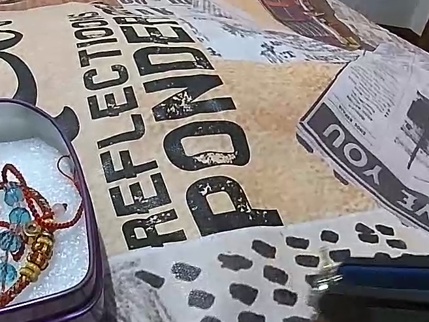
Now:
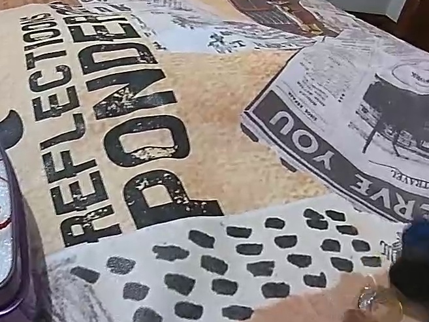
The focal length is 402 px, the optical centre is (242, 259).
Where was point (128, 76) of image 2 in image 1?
[186, 80]
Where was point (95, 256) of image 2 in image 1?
[159, 260]
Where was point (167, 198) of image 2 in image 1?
[230, 206]
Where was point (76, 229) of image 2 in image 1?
[138, 232]
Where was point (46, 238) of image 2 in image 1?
[107, 239]
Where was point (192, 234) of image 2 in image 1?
[255, 244]
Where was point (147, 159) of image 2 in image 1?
[209, 164]
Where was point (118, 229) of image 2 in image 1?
[182, 235]
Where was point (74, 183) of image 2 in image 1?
[135, 184]
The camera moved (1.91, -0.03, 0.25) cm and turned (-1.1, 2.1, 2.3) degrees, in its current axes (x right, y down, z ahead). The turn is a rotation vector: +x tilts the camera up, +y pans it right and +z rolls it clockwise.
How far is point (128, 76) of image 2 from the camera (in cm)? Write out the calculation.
Same point in image 1: (186, 80)
Lens distortion: too large to triangulate
Depth ≈ 18.6 cm
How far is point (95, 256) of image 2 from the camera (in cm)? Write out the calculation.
Same point in image 1: (159, 260)
Lens distortion: too large to triangulate
Depth ≈ 14.4 cm
